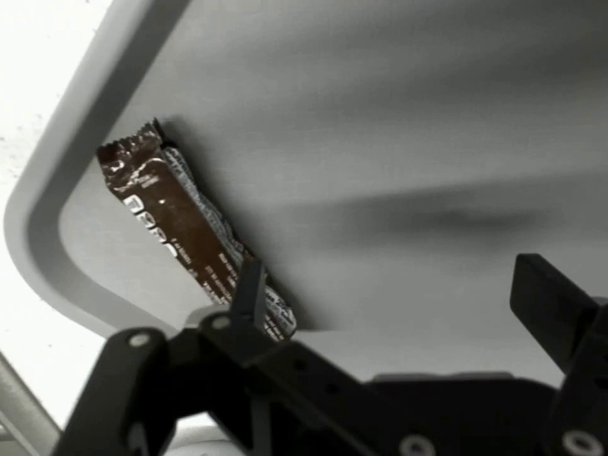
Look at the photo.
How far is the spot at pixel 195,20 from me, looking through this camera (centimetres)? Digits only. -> 18.1
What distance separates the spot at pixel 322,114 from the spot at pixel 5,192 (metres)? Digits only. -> 0.167
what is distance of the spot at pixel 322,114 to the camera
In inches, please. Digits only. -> 7.8
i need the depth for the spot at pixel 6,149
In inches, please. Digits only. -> 8.7
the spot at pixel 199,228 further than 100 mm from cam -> yes
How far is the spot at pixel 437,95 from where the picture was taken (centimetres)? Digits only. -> 19.2
